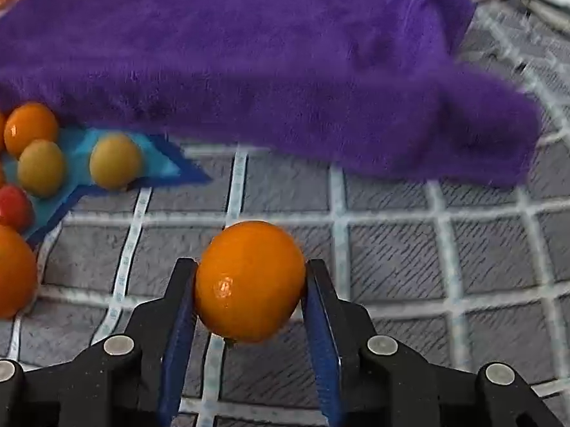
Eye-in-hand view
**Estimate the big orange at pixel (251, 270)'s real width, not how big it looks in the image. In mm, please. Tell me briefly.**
I'd say 28 mm.

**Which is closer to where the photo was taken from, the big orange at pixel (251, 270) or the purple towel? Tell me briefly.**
the big orange

